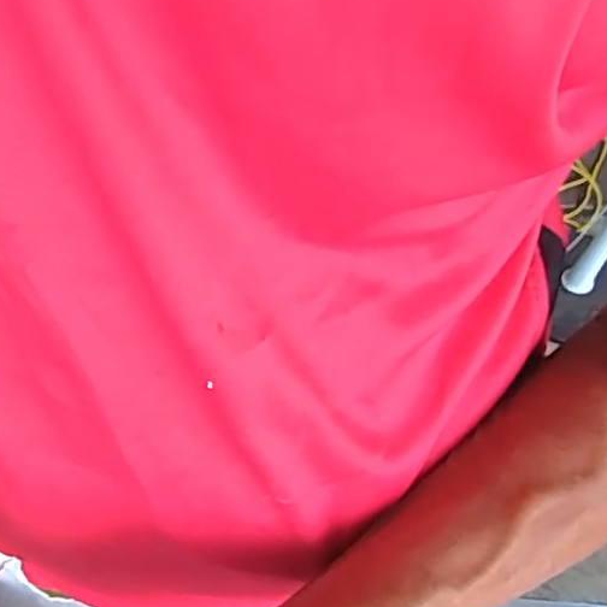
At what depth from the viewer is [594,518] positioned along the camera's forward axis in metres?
0.284

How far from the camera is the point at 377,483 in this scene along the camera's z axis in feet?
0.904

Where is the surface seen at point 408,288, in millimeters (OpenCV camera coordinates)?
(36, -3, 272)

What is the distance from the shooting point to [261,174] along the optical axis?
0.217 meters

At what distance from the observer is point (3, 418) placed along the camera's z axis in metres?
0.251

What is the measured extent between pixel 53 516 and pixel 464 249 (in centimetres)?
18.3

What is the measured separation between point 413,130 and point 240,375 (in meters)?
0.085

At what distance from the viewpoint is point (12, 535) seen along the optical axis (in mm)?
299

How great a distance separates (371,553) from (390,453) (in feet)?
0.127

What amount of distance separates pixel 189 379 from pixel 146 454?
3.9 cm

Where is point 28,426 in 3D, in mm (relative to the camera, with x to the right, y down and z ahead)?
(-97, 44, 250)

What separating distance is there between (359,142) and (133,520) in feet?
0.517

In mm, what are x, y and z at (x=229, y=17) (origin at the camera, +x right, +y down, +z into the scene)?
(-18, -61, 177)

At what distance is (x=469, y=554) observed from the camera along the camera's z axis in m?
0.265

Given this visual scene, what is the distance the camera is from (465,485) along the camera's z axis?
11.35 inches

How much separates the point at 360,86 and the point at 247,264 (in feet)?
0.209

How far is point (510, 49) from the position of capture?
187mm

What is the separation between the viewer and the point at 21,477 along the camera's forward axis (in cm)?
26.5
